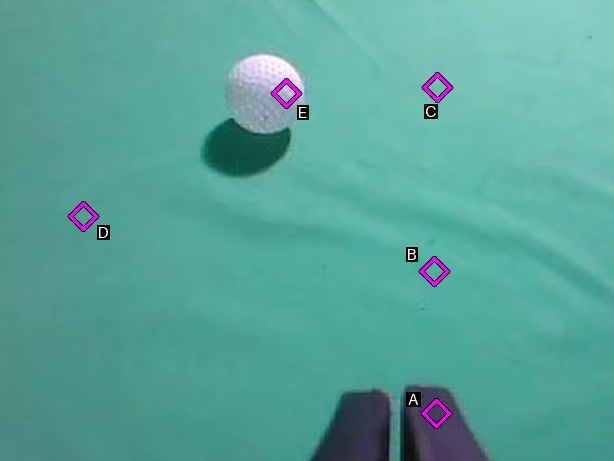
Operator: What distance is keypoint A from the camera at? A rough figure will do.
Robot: 11 cm
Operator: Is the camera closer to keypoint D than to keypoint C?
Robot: Yep
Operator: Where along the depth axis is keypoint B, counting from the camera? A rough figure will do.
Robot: 41 cm
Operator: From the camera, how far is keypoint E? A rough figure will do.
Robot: 45 cm
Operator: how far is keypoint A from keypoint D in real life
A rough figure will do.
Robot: 34 cm
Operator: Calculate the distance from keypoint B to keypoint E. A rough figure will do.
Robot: 12 cm
